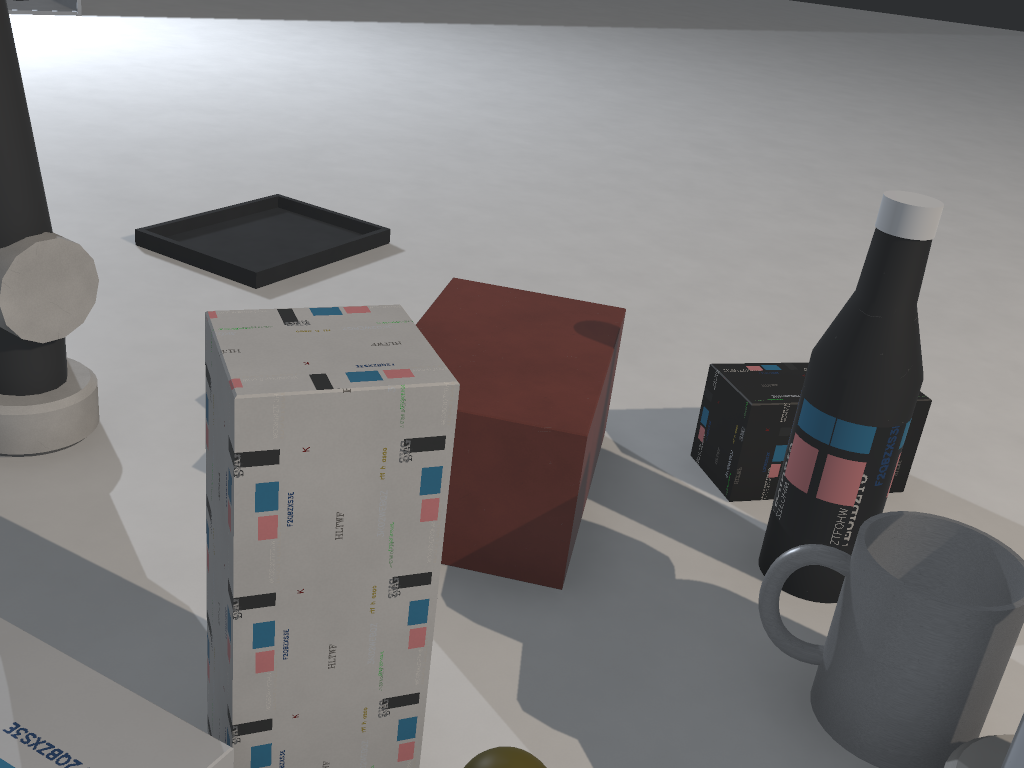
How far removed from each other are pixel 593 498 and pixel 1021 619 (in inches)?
11.08

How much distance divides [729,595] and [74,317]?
42.3 cm

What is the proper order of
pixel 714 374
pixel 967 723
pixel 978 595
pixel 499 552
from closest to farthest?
pixel 967 723, pixel 978 595, pixel 499 552, pixel 714 374

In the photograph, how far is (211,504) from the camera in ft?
1.343

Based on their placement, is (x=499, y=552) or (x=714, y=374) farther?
(x=714, y=374)

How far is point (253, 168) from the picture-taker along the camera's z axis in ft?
4.282

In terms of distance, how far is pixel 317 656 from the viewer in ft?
1.282

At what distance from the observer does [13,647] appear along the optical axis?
0.412 meters

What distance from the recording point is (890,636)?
0.482 metres

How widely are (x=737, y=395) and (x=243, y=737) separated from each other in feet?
1.340

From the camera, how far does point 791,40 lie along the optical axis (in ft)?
10.737

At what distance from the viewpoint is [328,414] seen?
34.9 centimetres

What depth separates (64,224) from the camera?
1.048 metres

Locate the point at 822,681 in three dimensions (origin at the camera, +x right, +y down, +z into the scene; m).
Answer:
(0.152, 0.145, 0.527)

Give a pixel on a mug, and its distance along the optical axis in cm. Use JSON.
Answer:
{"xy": [904, 640], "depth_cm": 47.8}

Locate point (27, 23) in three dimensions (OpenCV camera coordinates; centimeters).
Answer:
(-90.7, -67.5, 202.0)

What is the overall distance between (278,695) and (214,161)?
1036mm

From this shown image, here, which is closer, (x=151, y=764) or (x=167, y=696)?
(x=151, y=764)

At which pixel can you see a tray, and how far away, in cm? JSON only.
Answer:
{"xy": [262, 239], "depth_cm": 106.7}
